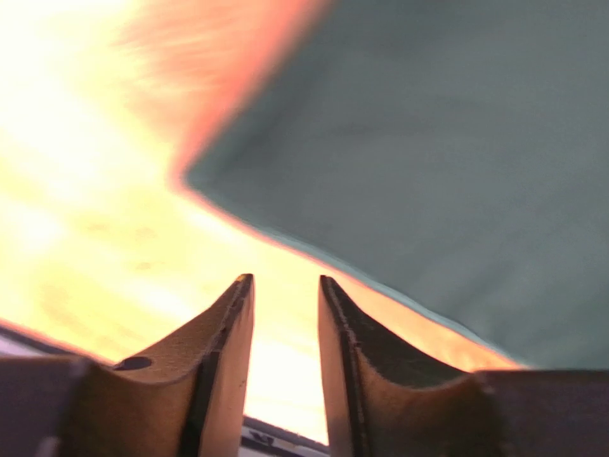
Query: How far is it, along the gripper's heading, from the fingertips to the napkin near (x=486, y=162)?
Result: 7.9 centimeters
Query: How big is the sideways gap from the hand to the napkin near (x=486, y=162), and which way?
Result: 10.0 centimeters to the right
